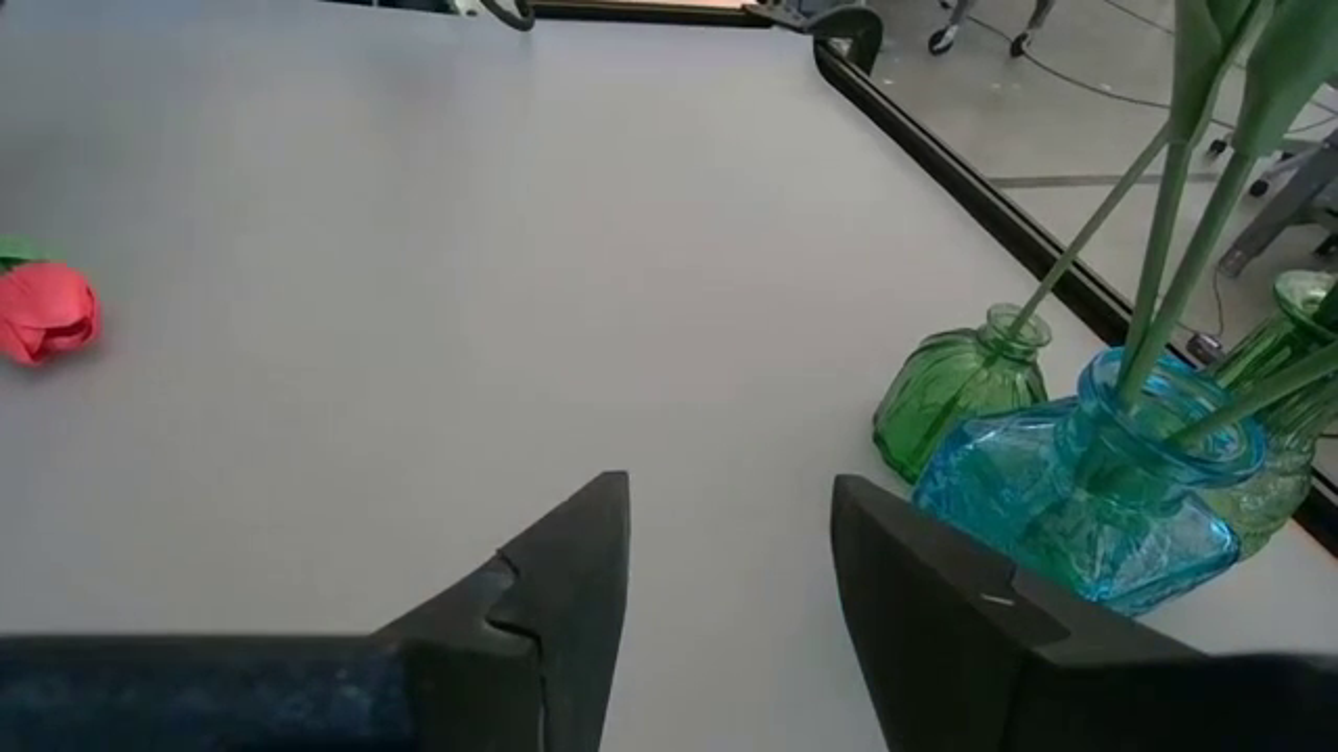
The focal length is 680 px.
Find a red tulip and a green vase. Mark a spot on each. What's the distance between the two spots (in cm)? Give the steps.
Red tulip: pixel (49, 301), depth ≈ 26.6 cm
Green vase: pixel (969, 377), depth ≈ 28.1 cm
Offset in the image plane ≈ 37.4 cm
Depth offset = 28.1 - 26.6 = 1.5 cm
Straight-line distance = √(offset in the image plane² + depth offset²) = √(37.4² + 1.5²) = 37.4 cm
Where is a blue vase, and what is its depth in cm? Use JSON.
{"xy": [1060, 479], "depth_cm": 18.9}
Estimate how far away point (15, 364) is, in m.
0.270
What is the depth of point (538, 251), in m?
0.379
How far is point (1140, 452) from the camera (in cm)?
17.0
